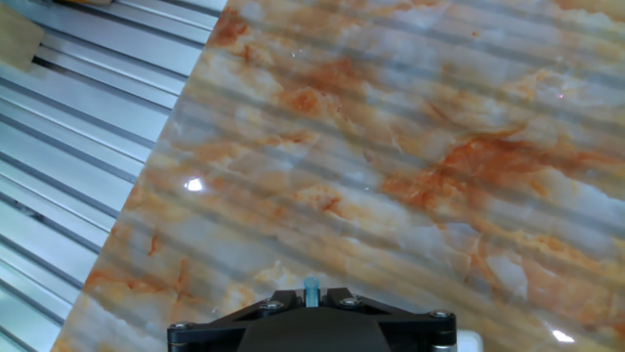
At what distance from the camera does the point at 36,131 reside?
517 mm

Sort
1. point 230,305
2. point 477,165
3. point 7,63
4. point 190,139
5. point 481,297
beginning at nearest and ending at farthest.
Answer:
1. point 481,297
2. point 477,165
3. point 230,305
4. point 190,139
5. point 7,63

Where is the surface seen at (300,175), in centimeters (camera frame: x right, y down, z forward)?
(-1.5, -0.7, 42.3)

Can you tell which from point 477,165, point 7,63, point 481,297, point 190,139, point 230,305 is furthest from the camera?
point 7,63

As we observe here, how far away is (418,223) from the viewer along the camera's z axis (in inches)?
15.21

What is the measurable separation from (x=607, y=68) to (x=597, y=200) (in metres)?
0.12

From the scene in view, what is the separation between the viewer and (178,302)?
424 millimetres

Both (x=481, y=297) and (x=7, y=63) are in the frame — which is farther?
(x=7, y=63)

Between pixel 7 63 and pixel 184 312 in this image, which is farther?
pixel 7 63

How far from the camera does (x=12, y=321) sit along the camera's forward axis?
46.5cm

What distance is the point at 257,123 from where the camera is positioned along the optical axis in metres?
0.45

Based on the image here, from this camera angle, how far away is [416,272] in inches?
14.87

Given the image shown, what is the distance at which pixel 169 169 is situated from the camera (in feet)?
1.51

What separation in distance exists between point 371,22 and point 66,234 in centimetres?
38.8

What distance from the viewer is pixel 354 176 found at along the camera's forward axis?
0.41 m

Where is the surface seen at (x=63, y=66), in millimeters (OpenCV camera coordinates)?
(-301, -138, 529)

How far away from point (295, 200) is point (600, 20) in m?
0.32

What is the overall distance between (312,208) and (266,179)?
5.6 centimetres

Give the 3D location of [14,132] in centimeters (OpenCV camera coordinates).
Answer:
(-36.0, -5.9, 52.5)

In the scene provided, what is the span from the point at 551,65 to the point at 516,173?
103 mm

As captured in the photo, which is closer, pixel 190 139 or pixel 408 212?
pixel 408 212

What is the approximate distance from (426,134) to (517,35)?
0.12 meters

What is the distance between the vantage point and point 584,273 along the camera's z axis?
0.35m
